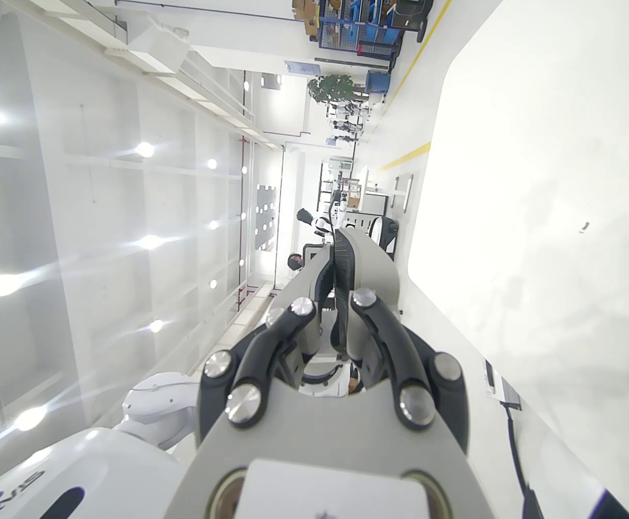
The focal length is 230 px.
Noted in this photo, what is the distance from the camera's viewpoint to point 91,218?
3748 mm

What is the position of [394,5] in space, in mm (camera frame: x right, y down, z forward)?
(1124, -3558, 2835)

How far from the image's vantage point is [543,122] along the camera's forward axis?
25.2 cm

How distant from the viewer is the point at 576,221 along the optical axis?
0.21 m

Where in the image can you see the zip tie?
[332,219]

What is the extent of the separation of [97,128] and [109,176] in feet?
2.32

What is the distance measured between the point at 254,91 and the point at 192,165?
3.29 meters

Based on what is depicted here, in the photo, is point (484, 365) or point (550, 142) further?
point (484, 365)

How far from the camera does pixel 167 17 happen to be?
3.97 metres

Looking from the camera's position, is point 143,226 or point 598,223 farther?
point 143,226

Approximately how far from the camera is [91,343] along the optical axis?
4011 millimetres

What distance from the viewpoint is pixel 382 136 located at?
174.60 inches

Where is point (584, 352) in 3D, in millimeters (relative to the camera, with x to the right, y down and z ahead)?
(254, 87, 200)

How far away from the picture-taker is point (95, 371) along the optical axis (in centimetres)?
413.7

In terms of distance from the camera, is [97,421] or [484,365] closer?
[484,365]

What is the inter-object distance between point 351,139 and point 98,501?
24.042 feet

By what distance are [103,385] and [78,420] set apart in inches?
18.76

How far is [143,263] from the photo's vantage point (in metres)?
4.56
